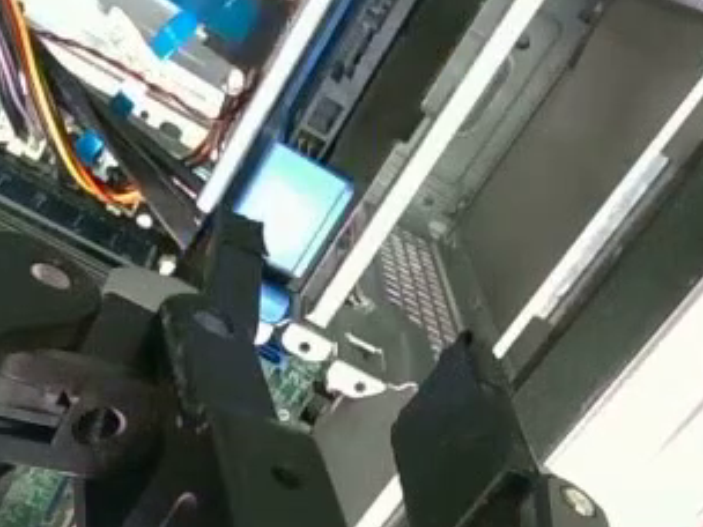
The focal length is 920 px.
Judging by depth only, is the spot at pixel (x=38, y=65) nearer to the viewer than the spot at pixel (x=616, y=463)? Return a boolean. True
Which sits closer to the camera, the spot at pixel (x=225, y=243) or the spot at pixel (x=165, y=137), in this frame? spot at pixel (x=225, y=243)
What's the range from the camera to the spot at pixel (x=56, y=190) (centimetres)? 34.5
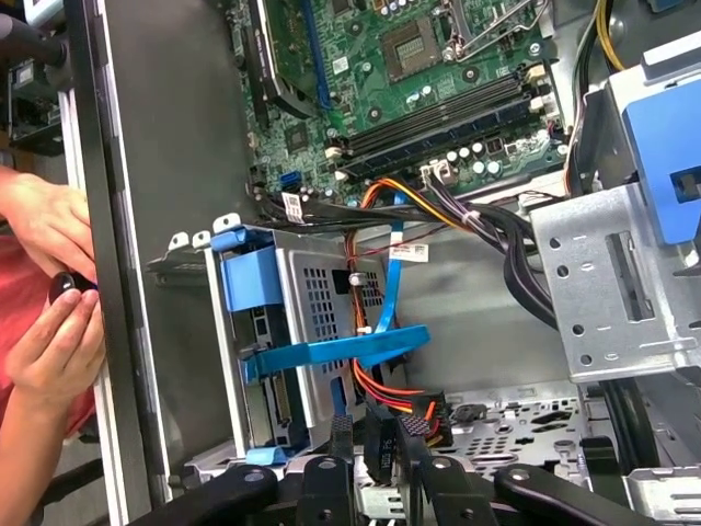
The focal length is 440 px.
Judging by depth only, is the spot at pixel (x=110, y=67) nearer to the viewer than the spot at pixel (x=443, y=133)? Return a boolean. True
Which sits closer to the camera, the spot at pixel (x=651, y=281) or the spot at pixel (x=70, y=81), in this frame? spot at pixel (x=651, y=281)
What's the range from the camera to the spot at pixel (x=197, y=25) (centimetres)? 35.7
